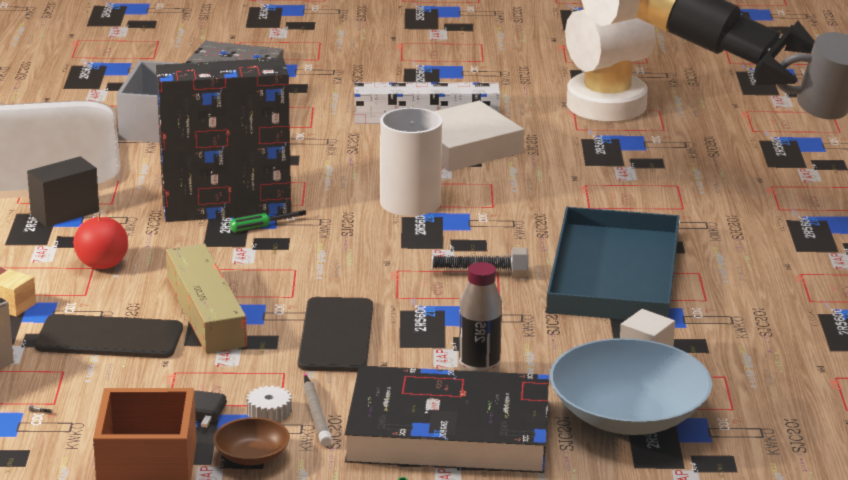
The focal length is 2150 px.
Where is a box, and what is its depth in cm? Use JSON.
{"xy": [419, 96], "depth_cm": 293.9}
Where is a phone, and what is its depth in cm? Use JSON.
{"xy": [335, 334], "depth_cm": 242.0}
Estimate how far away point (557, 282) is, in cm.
254.6
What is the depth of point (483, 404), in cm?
224.1
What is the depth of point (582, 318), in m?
2.476
